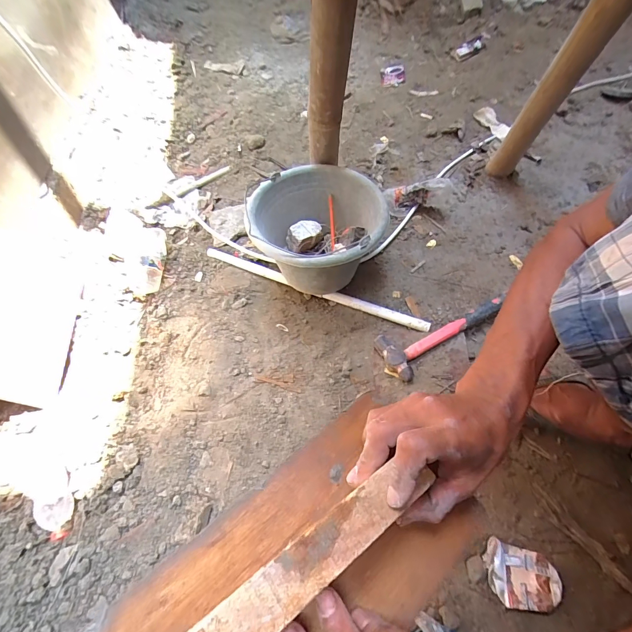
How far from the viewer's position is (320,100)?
1.794 ft

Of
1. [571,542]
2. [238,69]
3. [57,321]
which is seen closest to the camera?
[571,542]

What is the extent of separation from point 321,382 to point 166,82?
1.046 m

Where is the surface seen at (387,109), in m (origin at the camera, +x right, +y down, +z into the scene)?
(0.208, -0.605, 1.005)

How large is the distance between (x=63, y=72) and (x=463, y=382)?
1149 mm

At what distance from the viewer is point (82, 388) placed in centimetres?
65.4

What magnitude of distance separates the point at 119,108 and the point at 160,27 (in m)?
0.396

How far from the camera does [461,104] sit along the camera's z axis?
977 millimetres

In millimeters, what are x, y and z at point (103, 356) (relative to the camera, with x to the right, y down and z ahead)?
(-437, 84, 707)

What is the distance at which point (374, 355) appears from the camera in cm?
66.3

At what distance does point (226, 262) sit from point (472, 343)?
1.801 feet

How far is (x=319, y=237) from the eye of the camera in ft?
2.400

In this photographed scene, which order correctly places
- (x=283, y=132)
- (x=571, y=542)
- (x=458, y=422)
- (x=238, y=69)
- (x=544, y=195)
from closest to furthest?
(x=458, y=422) < (x=571, y=542) < (x=544, y=195) < (x=283, y=132) < (x=238, y=69)

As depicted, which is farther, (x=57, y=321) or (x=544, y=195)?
(x=544, y=195)

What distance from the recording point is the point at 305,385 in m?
0.648

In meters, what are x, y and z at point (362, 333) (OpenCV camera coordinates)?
(0.094, 0.035, 0.690)

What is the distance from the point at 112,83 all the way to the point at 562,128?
4.063 feet

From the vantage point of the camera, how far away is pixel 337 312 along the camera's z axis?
2.349 feet

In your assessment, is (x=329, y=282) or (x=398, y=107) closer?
(x=329, y=282)

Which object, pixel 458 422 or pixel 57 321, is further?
pixel 57 321

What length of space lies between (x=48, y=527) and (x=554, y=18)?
181.7cm

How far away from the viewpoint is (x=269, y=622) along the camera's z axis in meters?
0.208

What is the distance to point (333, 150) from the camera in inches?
26.53
